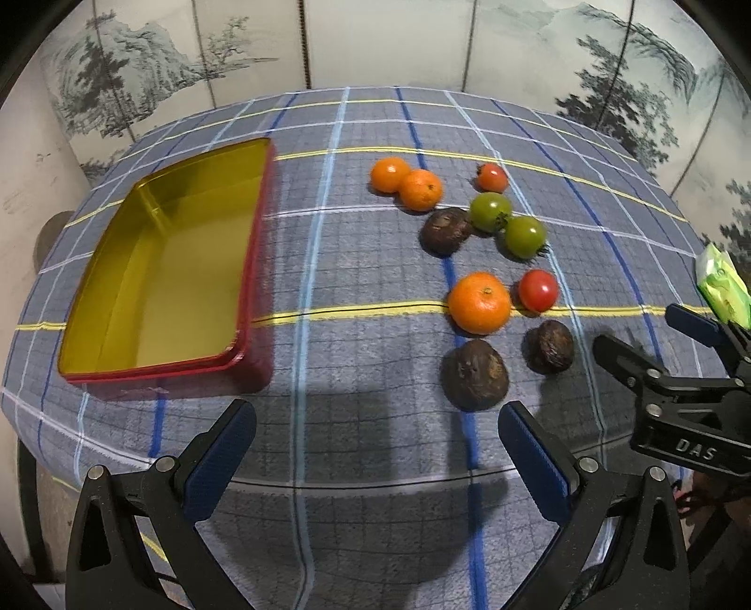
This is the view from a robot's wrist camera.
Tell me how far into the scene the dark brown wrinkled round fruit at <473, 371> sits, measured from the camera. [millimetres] 141 millimetres
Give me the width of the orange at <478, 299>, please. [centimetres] 4 centimetres
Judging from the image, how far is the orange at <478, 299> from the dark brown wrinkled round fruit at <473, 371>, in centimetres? 4 centimetres
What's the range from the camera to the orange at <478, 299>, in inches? 6 inches
